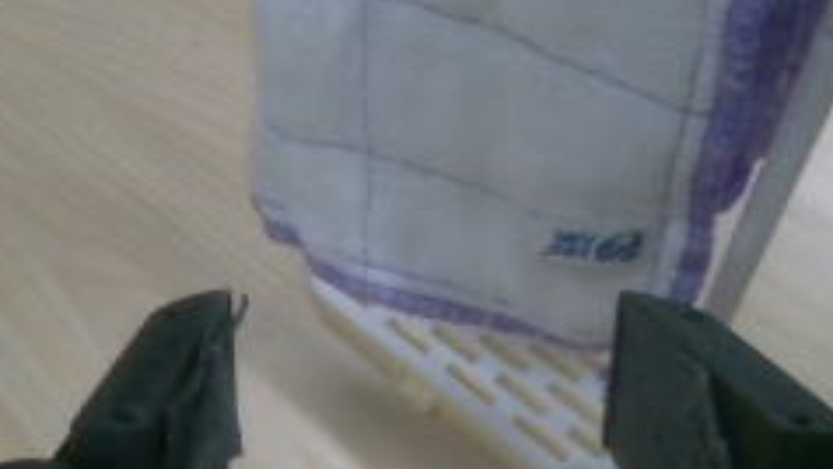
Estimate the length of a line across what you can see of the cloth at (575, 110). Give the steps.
Physical span: about 13.1 cm
Edge pixels: (257, 110), (778, 110)
Span in the image = 778 - 257 = 521 px
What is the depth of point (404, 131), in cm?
19.3
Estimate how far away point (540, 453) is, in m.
0.25
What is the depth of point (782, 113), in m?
0.15
